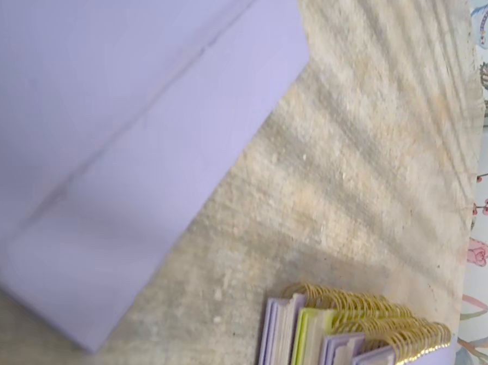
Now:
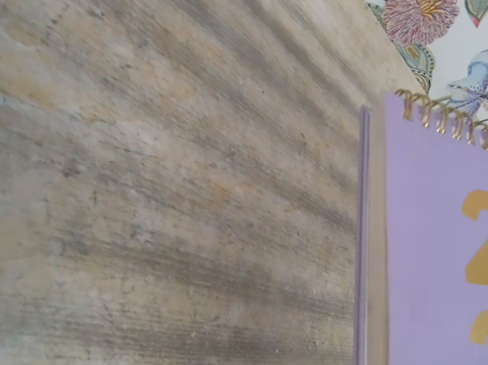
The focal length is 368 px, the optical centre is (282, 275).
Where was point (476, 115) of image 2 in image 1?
out of view
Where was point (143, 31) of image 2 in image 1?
out of view
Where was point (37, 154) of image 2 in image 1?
out of view
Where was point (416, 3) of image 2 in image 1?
out of view
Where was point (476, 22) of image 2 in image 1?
out of view
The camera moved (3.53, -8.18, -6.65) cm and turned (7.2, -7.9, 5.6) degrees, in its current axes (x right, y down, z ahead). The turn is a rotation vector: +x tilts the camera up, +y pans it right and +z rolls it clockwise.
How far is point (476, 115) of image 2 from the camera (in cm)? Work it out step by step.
In image 1: out of view, so can't triangulate
Estimated depth ~ 57.8 cm
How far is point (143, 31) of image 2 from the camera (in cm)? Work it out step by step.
In image 1: out of view, so can't triangulate
Estimated depth ~ 19.0 cm
